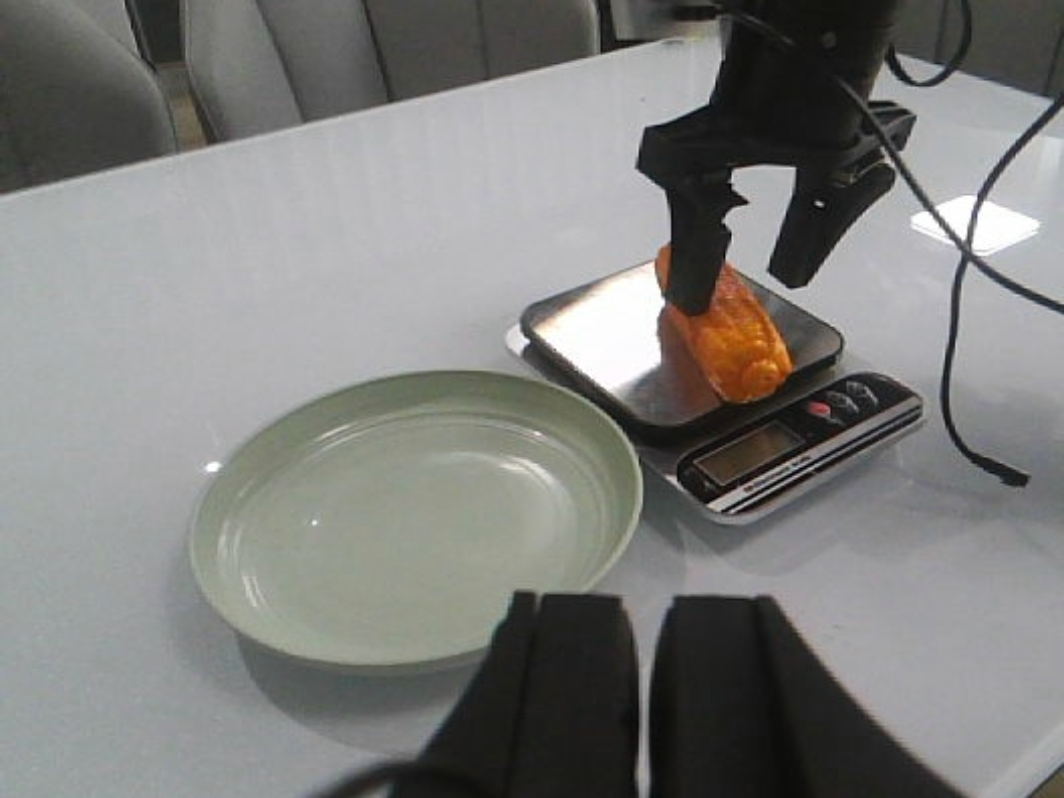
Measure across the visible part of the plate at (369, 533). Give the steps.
Physical size ~ 19.2 cm
Edge pixels: (191, 543), (640, 498)
Apparent size = sqrt((640 - 191)**2 + (543 - 498)**2) = 451 px
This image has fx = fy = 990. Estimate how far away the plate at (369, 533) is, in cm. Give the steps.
Distance from the camera = focal length * physical size / apparent size = 990 * 19.2 / 451 = 42.1 cm
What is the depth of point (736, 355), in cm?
46.2
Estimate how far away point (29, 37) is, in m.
0.927
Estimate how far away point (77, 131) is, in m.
0.963
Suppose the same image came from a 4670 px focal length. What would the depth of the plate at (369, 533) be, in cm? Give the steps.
Distance from the camera = focal length * physical size / apparent size = 4670 * 19.2 / 451 = 198.8 cm
